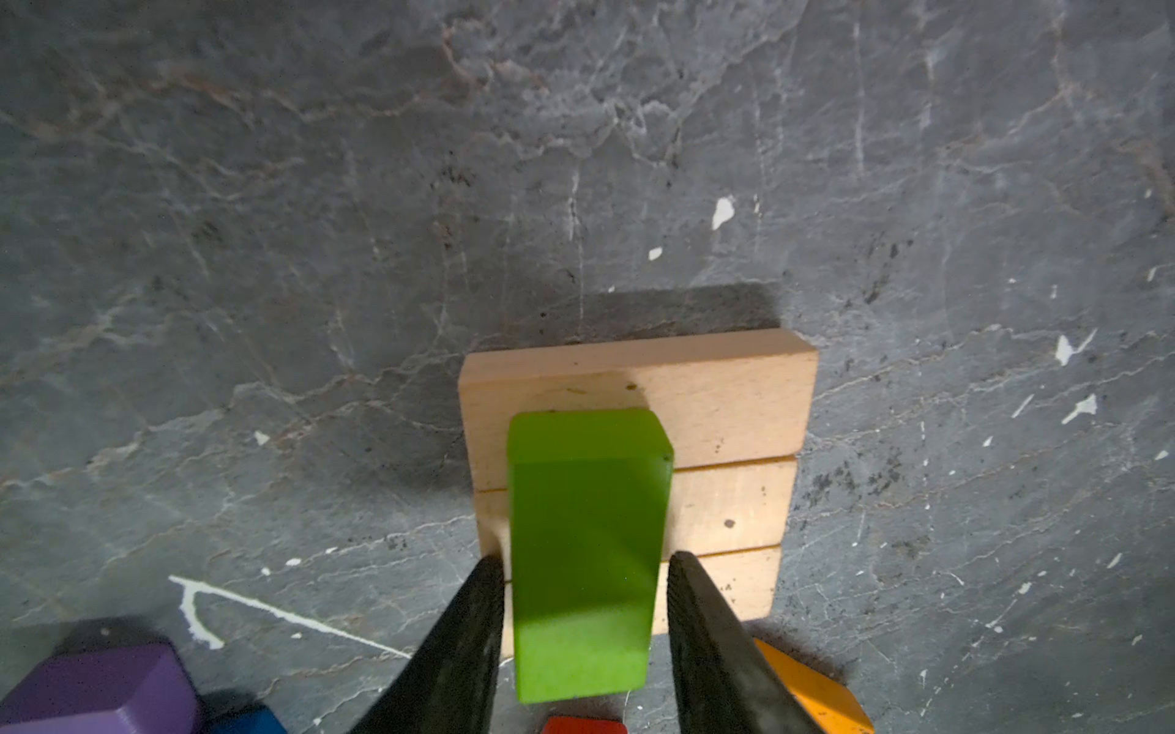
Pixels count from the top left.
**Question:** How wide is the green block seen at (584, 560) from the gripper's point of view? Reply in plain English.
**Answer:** The green block seen at (584, 560) is roughly 2.9cm across.

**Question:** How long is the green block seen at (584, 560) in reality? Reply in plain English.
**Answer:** Lengthwise, the green block seen at (584, 560) comes in at around 6.1cm.

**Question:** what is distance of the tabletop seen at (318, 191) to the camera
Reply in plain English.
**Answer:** In camera coordinates, the tabletop seen at (318, 191) has a depth of 7.7cm.

